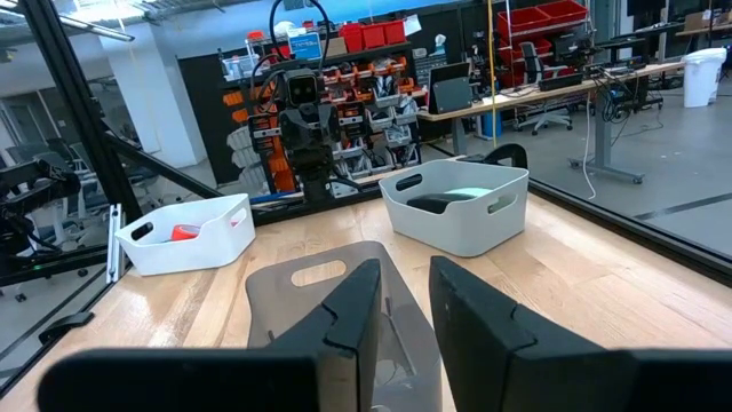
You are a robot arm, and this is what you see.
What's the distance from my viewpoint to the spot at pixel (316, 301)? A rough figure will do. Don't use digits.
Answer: Sixteen inches
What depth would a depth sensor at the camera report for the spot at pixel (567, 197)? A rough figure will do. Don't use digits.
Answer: Twenty-two inches
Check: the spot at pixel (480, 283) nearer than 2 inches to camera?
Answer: No
